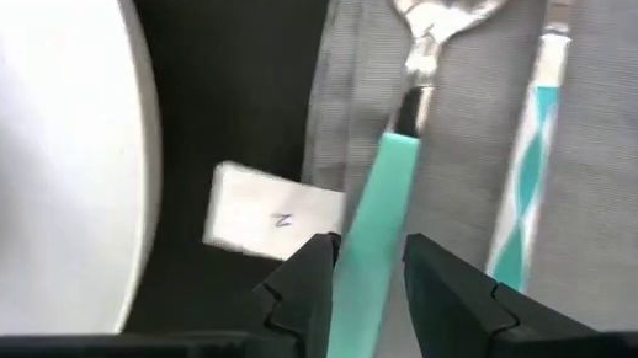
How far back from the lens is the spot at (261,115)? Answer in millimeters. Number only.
131

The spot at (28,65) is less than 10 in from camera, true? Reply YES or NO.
YES.

